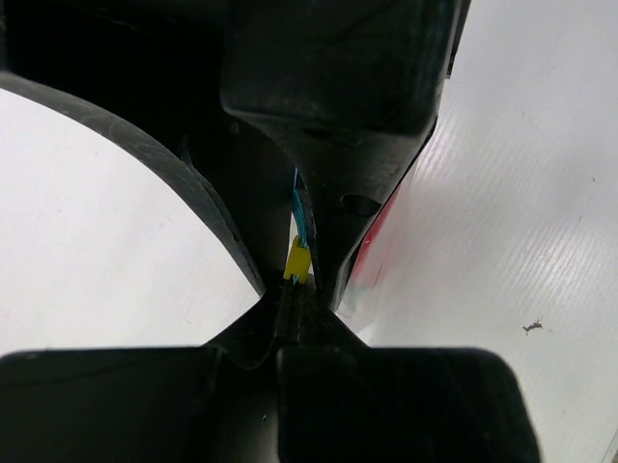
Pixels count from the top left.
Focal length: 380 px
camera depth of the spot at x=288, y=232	14.2 cm
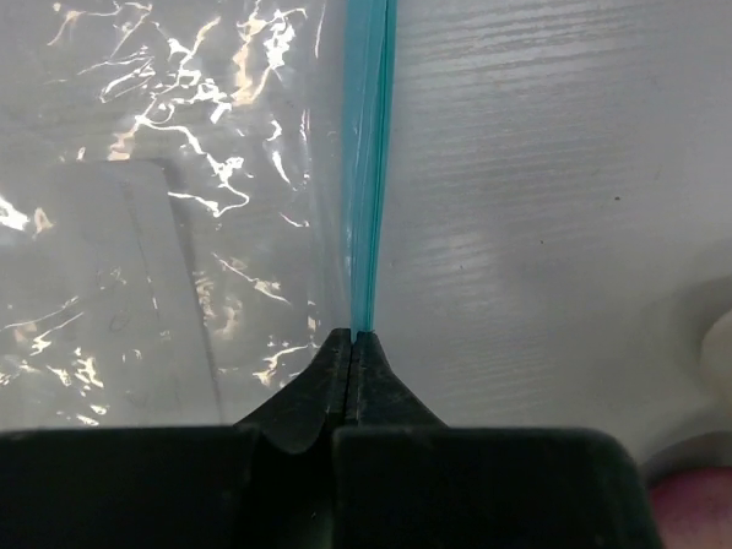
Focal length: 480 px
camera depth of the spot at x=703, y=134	14.3 cm
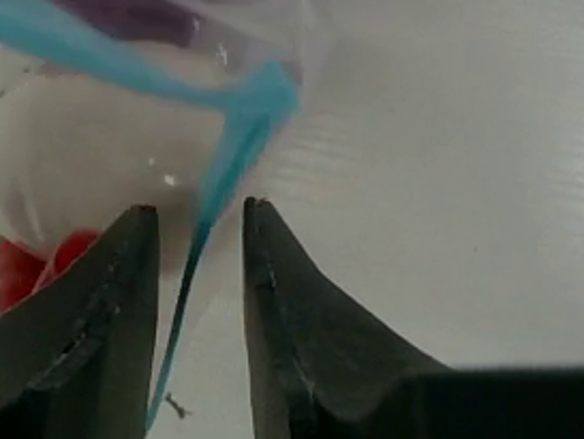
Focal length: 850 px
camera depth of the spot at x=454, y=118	28.0 cm
